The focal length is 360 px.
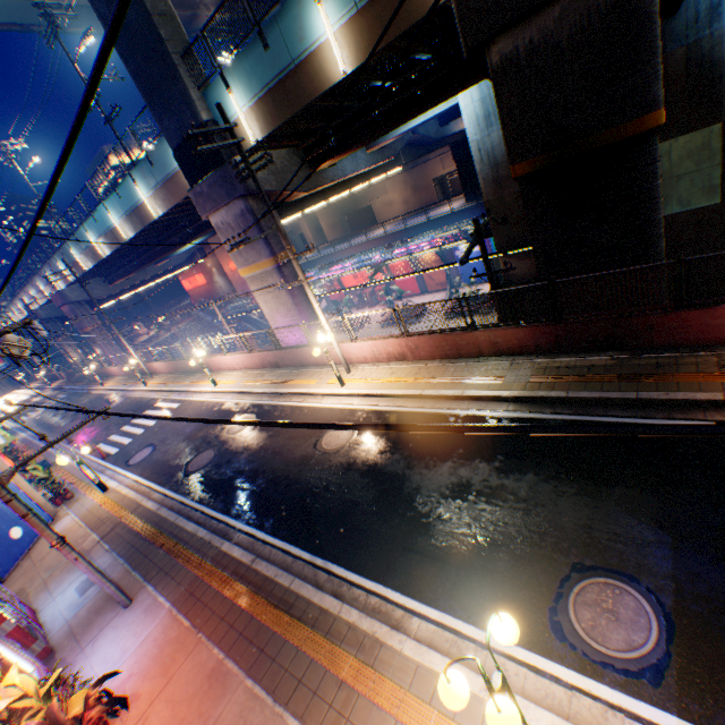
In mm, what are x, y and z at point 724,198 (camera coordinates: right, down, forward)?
(14813, -6699, 14836)

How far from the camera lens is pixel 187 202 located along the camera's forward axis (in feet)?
66.4

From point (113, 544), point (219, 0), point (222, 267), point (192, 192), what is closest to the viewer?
point (113, 544)

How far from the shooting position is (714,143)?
46.4 ft

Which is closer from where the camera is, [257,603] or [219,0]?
[257,603]

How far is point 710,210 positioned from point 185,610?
23.1 m

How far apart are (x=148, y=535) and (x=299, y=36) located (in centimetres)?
1618

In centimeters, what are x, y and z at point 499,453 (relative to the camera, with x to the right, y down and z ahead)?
(319, 213, 848)

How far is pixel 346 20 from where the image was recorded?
1065 centimetres

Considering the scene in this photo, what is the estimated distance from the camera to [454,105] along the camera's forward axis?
18375 mm

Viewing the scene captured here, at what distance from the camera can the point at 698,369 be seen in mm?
7988

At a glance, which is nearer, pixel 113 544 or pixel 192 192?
pixel 113 544

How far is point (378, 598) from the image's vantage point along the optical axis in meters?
6.66

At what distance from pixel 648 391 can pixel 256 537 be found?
991cm

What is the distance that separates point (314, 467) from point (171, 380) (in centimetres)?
1962

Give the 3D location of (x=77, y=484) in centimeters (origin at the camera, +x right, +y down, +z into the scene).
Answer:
(-1291, 552, 1642)

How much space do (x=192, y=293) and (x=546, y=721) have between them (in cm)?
6152

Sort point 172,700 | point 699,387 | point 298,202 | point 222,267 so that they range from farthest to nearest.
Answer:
point 222,267, point 298,202, point 699,387, point 172,700

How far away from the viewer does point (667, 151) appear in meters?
14.9

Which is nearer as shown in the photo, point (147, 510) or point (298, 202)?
point (147, 510)

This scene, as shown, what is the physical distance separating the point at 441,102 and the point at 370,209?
50.1 meters

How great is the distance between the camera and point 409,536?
754cm

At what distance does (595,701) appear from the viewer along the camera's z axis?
176 inches
